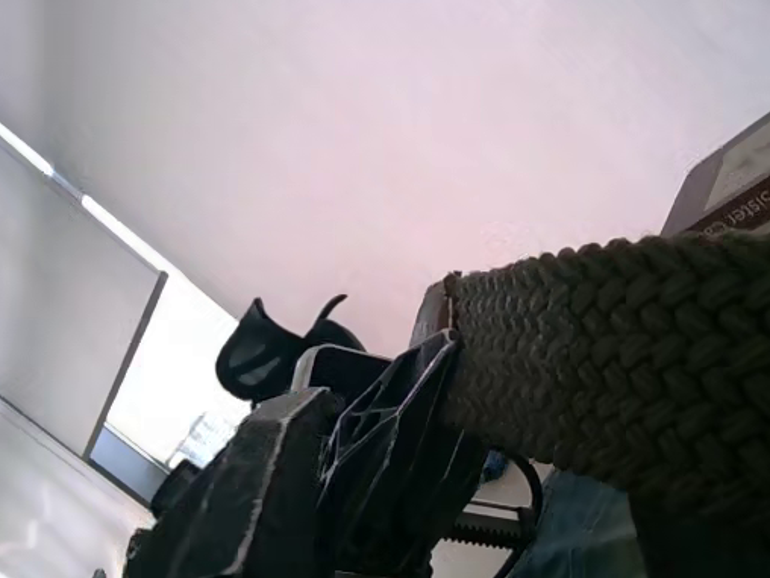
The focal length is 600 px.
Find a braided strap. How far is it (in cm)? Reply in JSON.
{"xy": [726, 376], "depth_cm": 6.0}
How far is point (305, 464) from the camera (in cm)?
7.5
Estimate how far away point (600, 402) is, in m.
0.07
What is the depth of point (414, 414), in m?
0.10
